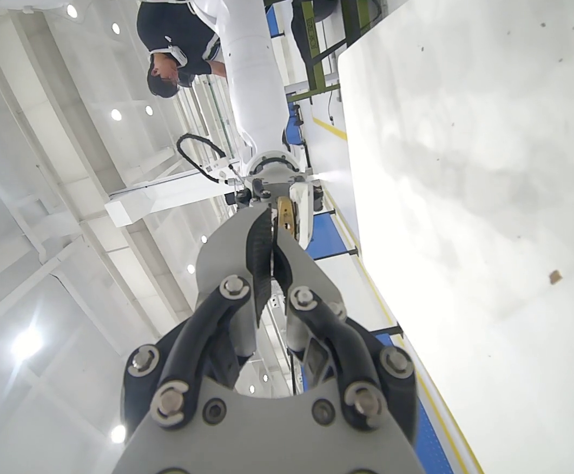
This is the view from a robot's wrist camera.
Prompt: Which object has the greater depth, point (428, 72) or the spot near (284, 214)?
Response: Point (428, 72)

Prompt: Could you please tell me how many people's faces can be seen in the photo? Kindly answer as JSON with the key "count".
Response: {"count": 1}

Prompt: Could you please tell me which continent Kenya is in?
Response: Kenya is in Africa.

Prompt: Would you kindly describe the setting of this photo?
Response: It looks like a large, bright indoor workspace with white walls and ceiling lights.

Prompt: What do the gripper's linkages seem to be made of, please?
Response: They seem to be made of metal, with some parts finished in black.

Prompt: Estimate the camera's range to point (372, 284). (Unit: cm) No need to be exact.
Response: About 325 centimeters

Prompt: Estimate how far point (372, 284) lies from the spot near (284, 214) in the physical scene. (Unit: cm) No need to be exact.
Response: About 329 centimeters

